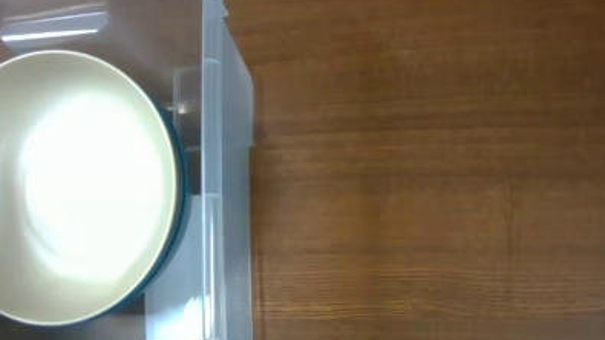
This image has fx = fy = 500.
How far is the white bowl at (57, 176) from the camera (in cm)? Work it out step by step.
Real size ≈ 20.0 cm
Edge pixels: (22, 55), (88, 318)
Size in the image = √((88 - 22)² + (318 - 55)²) = 271 px
Distance = focal length × real size / size in the image = 500 × 20.0 / 271 = 36.9 cm
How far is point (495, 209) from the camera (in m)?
0.386
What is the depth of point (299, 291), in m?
0.400
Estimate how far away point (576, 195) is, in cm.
37.8
